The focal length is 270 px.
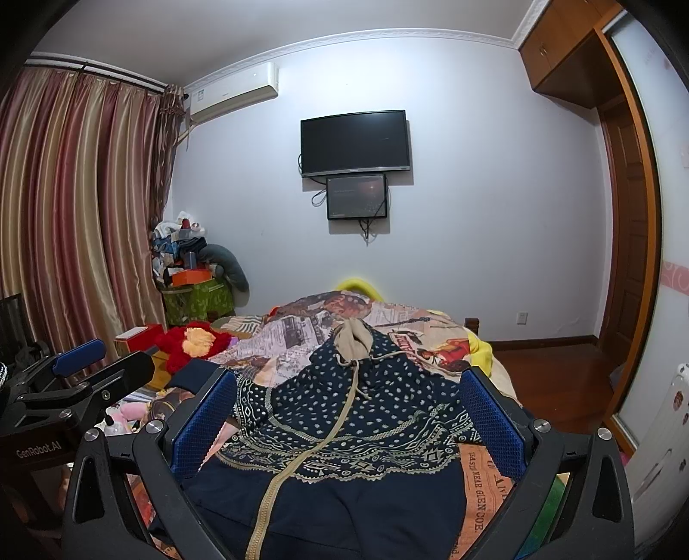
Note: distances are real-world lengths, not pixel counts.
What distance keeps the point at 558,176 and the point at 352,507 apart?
87.43 inches

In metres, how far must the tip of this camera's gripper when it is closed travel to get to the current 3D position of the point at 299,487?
0.232

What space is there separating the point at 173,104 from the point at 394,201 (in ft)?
7.373

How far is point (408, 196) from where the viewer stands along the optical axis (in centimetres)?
166.6

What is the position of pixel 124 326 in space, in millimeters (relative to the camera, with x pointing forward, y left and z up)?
(1441, 1670, -271)

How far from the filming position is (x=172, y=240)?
1.754 metres

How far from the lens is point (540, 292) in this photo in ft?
5.309

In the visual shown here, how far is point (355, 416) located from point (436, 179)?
5.239 ft

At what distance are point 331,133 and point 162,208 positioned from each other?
164.3 cm

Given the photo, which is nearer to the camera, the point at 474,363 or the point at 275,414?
the point at 275,414

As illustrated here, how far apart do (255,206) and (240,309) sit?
34.06 inches

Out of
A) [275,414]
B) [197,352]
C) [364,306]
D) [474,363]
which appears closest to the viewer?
[275,414]

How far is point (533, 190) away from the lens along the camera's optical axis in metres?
1.451

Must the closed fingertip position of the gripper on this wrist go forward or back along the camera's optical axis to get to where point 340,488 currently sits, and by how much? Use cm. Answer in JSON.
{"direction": "forward", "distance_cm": 10.7}

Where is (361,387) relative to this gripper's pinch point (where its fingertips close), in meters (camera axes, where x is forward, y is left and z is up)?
(0.455, -0.030, -0.187)

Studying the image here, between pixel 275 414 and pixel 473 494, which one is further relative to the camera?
pixel 275 414

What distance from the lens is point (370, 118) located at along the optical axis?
1519 millimetres

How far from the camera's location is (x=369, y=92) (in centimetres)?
151.8

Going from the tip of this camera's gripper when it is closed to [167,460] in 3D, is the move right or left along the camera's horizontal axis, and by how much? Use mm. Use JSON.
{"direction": "left", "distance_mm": 57}

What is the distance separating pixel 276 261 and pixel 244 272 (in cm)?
30.9

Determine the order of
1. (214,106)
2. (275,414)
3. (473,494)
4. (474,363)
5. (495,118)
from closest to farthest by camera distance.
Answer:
1. (473,494)
2. (275,414)
3. (474,363)
4. (495,118)
5. (214,106)

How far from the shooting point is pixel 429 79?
4.615 feet

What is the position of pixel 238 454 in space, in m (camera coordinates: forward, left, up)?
(0.345, 0.179, -0.268)

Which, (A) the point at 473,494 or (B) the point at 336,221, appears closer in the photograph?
(A) the point at 473,494

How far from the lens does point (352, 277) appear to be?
6.166 ft

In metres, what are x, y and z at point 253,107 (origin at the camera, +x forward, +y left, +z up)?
(1.698, 0.776, 1.505)

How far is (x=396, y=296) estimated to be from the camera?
185.1 cm
